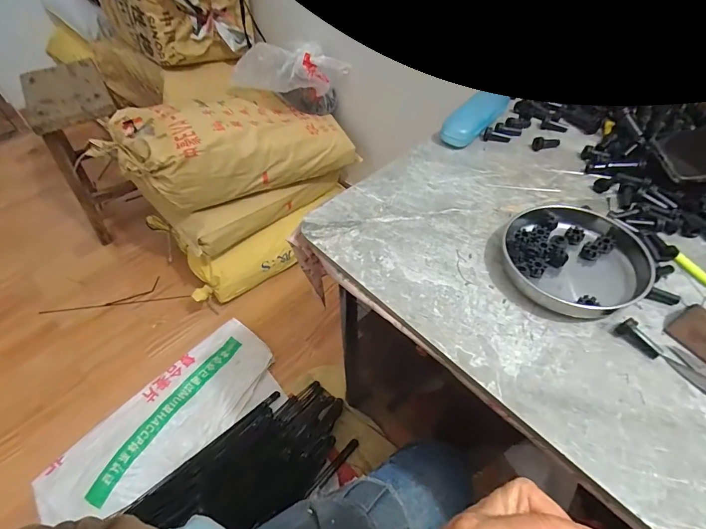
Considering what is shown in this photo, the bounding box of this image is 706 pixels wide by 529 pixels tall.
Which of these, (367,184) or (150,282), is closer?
(367,184)

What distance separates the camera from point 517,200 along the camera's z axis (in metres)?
0.480

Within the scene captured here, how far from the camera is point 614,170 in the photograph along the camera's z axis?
507 mm

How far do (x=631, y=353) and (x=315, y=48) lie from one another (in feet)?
3.550

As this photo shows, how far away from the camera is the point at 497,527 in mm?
195

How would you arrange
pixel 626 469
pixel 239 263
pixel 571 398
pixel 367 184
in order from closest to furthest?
pixel 626 469, pixel 571 398, pixel 367 184, pixel 239 263

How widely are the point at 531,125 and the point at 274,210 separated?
0.823 metres

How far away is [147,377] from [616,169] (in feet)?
4.331

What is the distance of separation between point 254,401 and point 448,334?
87.2cm

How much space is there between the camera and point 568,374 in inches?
13.22

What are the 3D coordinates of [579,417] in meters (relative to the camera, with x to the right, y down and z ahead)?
(0.191, 0.129, 0.315)

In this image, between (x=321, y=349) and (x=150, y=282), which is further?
(x=150, y=282)

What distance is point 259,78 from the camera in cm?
108.7

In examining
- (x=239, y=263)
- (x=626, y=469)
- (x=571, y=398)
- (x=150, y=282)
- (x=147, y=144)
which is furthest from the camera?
(x=150, y=282)

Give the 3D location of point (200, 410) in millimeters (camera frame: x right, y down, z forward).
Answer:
(-434, 416, 1063)

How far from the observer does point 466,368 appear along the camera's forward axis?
0.341 metres

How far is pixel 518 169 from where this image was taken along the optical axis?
52.6 centimetres

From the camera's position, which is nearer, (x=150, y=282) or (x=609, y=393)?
(x=609, y=393)

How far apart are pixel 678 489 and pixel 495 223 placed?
0.948 ft

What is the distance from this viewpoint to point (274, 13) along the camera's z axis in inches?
53.34

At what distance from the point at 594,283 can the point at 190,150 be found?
938 millimetres

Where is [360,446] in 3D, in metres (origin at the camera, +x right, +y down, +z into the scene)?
(0.020, 0.502, 1.030)

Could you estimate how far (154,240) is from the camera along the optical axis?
55.66 inches
